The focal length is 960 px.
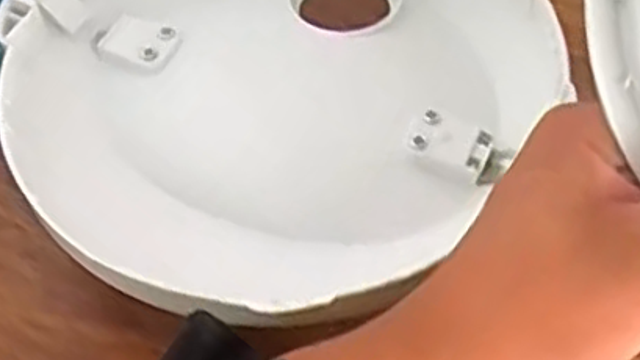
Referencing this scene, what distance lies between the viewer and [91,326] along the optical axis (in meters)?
0.35

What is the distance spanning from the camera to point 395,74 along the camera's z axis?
1.227 ft

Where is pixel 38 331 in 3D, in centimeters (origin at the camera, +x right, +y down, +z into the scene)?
(-10.2, 5.5, 35.2)

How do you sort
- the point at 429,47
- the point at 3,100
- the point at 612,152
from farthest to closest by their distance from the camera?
the point at 429,47, the point at 3,100, the point at 612,152

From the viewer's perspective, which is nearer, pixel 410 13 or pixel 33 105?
pixel 33 105

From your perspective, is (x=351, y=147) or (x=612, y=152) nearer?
(x=612, y=152)

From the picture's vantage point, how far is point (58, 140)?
1.134 ft

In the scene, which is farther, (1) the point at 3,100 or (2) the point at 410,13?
(2) the point at 410,13

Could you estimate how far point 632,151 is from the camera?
0.26 meters

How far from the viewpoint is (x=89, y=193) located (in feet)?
1.12

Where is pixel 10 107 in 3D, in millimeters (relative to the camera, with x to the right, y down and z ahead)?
(-111, -26, 342)

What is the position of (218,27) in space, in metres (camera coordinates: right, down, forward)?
(-0.041, -0.062, 0.387)

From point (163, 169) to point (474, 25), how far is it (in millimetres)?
135

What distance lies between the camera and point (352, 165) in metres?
0.36

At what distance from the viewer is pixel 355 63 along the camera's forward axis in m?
0.38

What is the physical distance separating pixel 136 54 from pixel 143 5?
2.6 cm

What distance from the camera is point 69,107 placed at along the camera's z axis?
0.35 metres

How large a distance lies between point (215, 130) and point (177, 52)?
3.7cm

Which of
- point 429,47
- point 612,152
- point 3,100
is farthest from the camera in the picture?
point 429,47

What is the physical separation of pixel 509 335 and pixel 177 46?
7.64 inches

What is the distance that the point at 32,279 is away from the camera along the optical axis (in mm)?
361

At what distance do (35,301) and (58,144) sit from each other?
0.195 feet

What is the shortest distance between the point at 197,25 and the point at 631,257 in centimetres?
21.0
